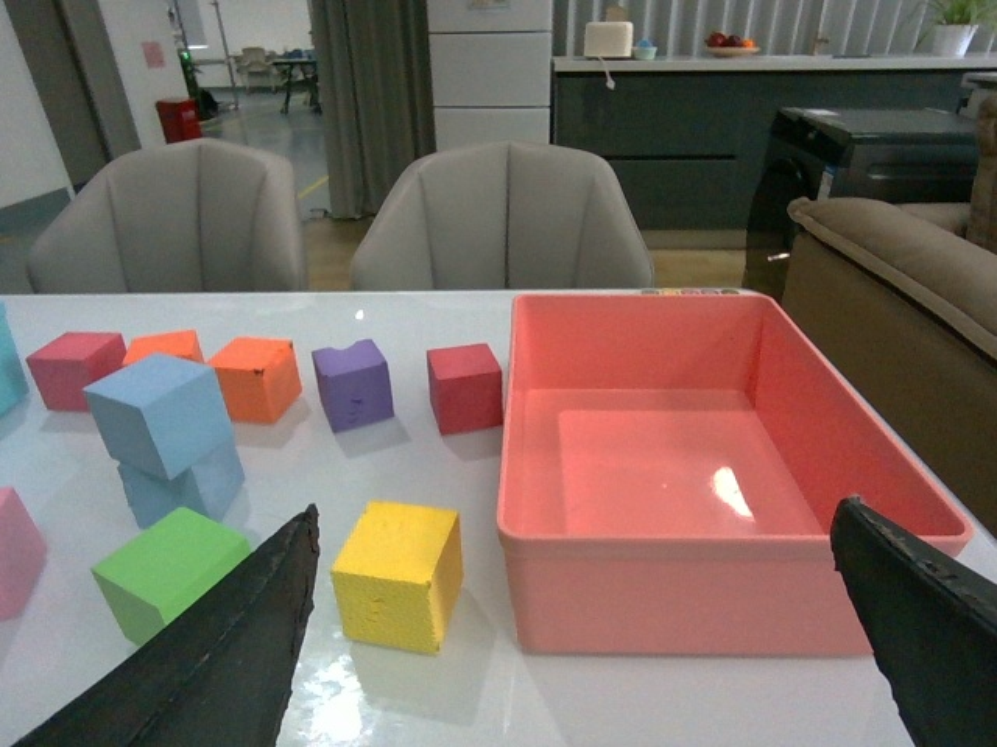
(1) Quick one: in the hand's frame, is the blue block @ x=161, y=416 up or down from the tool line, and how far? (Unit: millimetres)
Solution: In the gripper frame, the vertical correction needed to align with the blue block @ x=161, y=416 is 157 millimetres down.
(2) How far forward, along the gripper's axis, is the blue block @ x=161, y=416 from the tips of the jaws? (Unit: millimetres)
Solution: About 268 millimetres along the axis.
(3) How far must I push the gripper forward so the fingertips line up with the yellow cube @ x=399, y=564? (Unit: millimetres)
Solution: About 177 millimetres.
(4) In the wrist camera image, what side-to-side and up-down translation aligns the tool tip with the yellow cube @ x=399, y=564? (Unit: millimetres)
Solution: Jog 65 millimetres to the left and 198 millimetres down.
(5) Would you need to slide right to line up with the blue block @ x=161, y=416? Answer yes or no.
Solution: No
